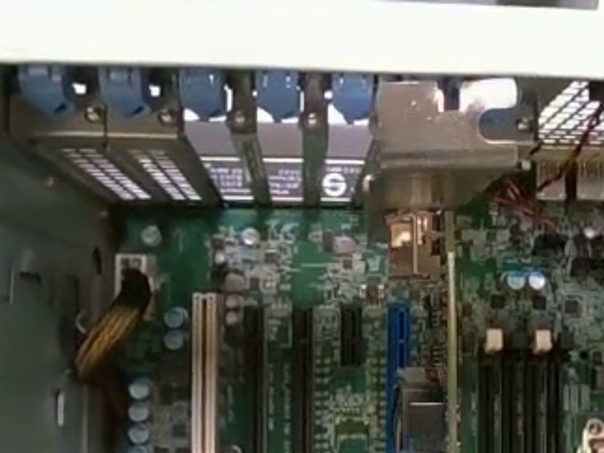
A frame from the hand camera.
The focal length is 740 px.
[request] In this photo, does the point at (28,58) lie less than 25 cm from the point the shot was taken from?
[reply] yes
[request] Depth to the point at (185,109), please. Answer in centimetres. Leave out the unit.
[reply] 21.4
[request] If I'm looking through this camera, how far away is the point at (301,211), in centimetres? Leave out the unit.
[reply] 32.3
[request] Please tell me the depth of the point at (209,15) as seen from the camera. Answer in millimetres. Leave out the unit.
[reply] 174
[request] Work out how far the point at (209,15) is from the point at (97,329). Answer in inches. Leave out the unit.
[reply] 4.7
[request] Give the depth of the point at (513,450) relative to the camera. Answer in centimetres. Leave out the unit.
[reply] 30.3
